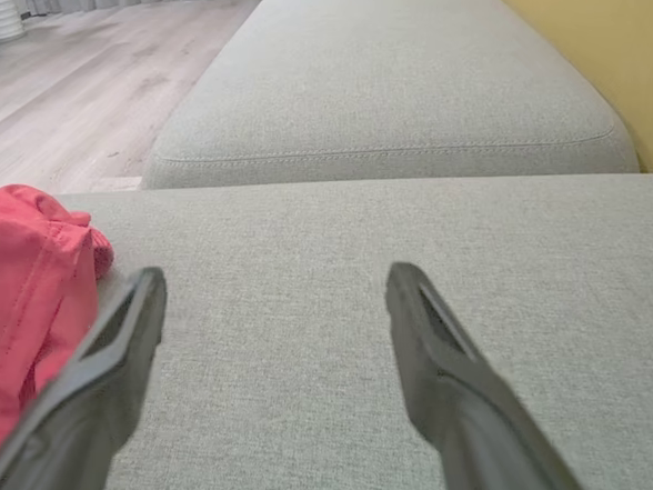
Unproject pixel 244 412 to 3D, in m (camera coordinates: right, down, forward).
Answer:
(-0.038, 0.077, 0.248)

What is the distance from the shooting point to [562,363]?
0.876ft

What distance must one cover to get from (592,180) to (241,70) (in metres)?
0.514

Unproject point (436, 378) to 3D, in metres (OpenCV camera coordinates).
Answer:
(0.016, 0.020, 0.084)

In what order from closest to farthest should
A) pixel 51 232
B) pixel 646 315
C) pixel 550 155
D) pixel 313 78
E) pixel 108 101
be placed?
pixel 51 232, pixel 646 315, pixel 550 155, pixel 313 78, pixel 108 101

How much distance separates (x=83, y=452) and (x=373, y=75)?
677mm

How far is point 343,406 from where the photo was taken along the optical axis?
250mm

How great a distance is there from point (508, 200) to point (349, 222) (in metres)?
0.120

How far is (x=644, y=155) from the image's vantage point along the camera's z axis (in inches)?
25.03

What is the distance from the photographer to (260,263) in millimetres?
343

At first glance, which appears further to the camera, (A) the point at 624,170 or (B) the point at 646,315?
(A) the point at 624,170

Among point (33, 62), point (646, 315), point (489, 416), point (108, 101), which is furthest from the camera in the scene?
point (33, 62)

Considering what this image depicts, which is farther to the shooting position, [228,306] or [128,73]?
[128,73]

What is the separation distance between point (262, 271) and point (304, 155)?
291 mm

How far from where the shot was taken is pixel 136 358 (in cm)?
8.5

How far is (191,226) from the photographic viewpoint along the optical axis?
395mm

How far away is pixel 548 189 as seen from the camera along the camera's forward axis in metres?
0.433

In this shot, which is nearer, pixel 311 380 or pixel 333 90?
pixel 311 380

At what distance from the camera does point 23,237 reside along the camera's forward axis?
0.767 feet

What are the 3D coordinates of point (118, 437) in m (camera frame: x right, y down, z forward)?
(-0.032, 0.029, 0.080)

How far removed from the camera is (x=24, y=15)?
143.77 inches

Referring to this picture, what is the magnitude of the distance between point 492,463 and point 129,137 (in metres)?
1.674

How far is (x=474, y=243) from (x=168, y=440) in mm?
218
